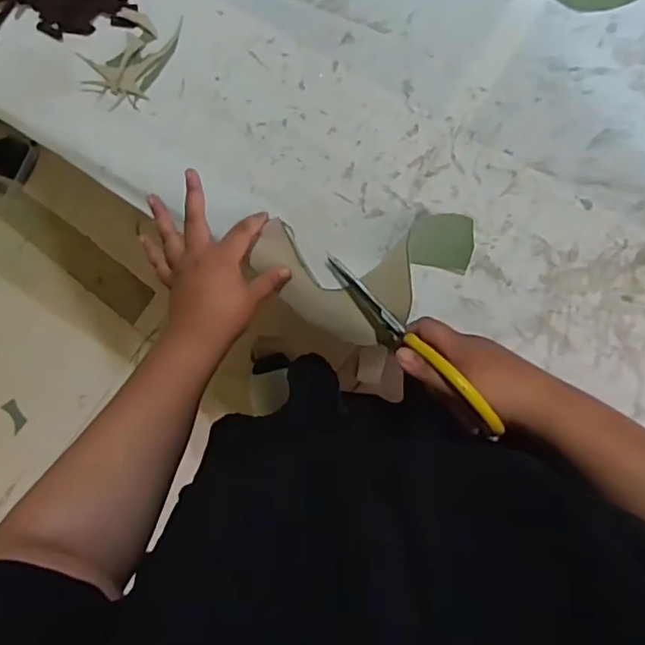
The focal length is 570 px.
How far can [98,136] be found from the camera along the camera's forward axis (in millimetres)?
558

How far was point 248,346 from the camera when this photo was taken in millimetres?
1358

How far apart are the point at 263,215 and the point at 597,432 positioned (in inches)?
13.04

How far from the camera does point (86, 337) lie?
4.588ft

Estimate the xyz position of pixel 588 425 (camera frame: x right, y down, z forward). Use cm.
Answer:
(18.7, 7.3, 45.9)

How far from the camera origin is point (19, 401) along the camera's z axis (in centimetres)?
140.6

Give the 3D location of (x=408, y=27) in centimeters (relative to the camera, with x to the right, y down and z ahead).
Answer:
(8.2, -29.2, 56.8)

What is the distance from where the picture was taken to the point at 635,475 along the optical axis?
426 mm

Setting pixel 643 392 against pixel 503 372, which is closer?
pixel 503 372

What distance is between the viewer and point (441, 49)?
0.570 metres

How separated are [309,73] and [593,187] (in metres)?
0.293

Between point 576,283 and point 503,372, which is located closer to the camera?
point 503,372

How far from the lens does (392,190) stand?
0.579 m

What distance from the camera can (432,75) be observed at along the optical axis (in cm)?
57.1

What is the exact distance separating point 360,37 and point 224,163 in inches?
7.21

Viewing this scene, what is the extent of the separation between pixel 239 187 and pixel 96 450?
29.2cm

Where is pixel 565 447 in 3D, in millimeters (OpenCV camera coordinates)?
(170, 88, 455)

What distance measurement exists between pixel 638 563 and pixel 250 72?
0.515 meters

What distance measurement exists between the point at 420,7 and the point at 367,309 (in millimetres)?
301

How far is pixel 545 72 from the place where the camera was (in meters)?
0.576

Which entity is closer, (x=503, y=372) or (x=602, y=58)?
(x=503, y=372)
